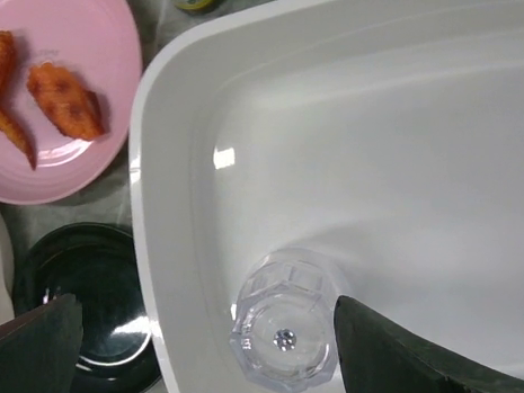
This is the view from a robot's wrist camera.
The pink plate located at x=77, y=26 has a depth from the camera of 0.345 m.
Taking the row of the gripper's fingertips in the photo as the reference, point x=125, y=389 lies below it.
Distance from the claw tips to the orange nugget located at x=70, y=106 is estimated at 0.253 m.
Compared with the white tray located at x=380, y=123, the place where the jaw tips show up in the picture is lower.
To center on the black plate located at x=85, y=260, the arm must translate left.
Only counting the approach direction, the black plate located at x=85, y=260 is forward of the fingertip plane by 0.144 m.
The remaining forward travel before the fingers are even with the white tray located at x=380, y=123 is 0.186 m.
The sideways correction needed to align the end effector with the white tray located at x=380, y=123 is 0.114 m to the right.
